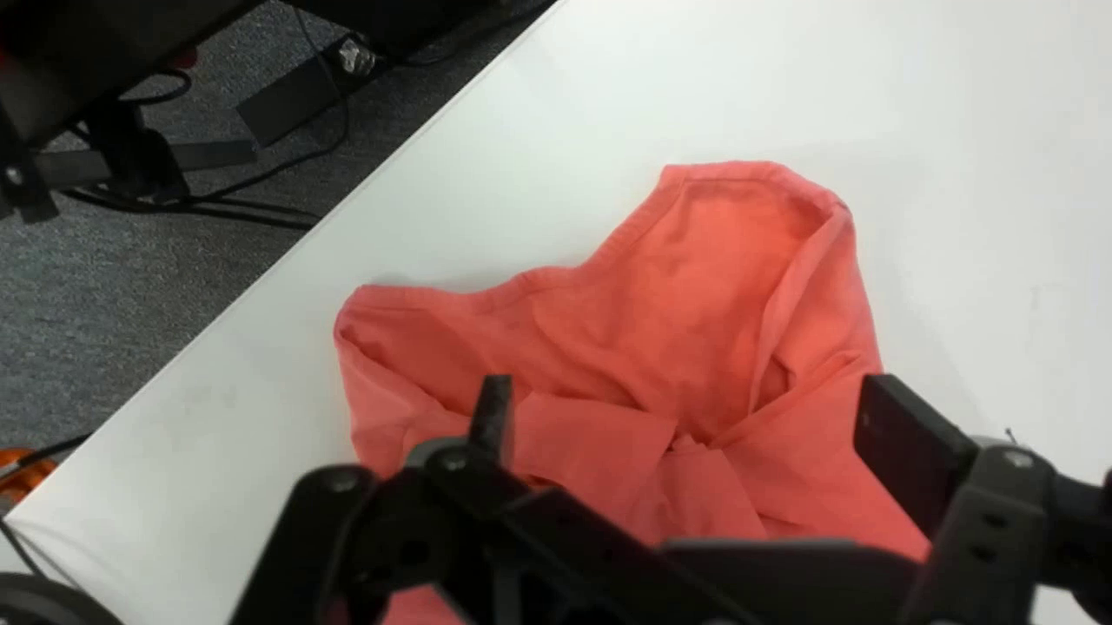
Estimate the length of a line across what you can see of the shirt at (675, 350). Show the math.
Real span ≈ 29.2 cm
Opposite edges: (333, 329), (881, 363)
Span in the image = √((881 - 333)² + (363 - 329)²) = 549 px
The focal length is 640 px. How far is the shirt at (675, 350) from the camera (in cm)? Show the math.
Distance from the camera = focal length × real span / span in the image = 640 × 29.2 / 549 = 34.0 cm
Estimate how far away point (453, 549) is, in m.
0.116
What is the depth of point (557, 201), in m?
0.336
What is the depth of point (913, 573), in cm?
8.9
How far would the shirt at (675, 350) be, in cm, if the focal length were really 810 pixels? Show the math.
Distance from the camera = focal length × real span / span in the image = 810 × 29.2 / 549 = 43.1 cm
